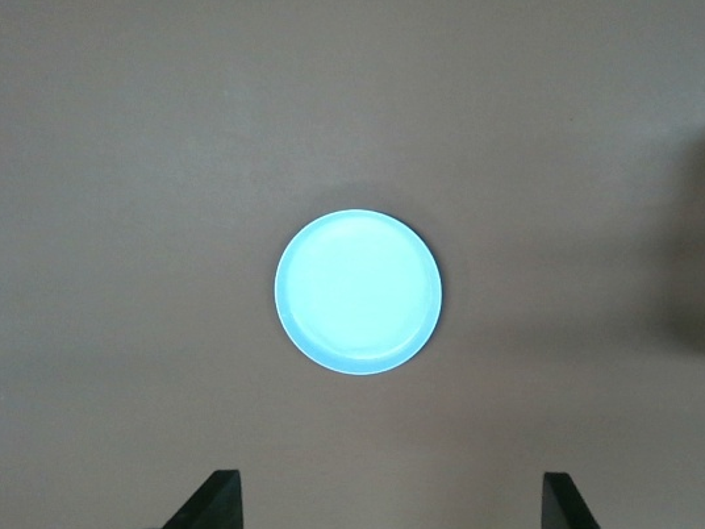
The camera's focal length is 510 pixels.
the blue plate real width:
18.6 cm.
